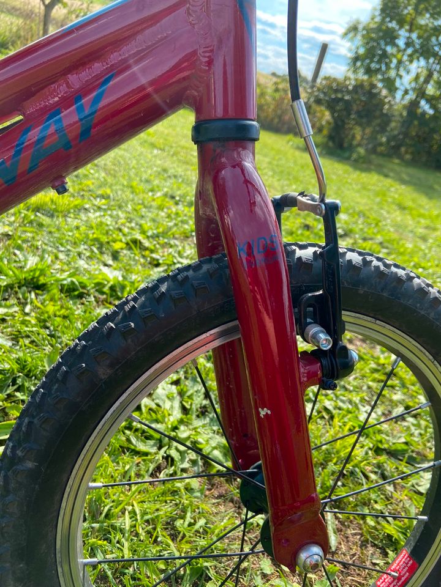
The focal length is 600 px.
Operator: Between the blue lettering on frame near (92, 110) and the black headset spacer near (225, 130), what's the distance (m)?
Robot: Around 0.081 m
Operator: Estimate the bicycle spoke near (167, 558)'s real width, not how big it looks in the image. Answer in m.
Robot: Around 0.002 m
Operator: So how far away from us is the black headset spacer near (225, 130) in this picture (m)?
Robot: Around 0.365 m
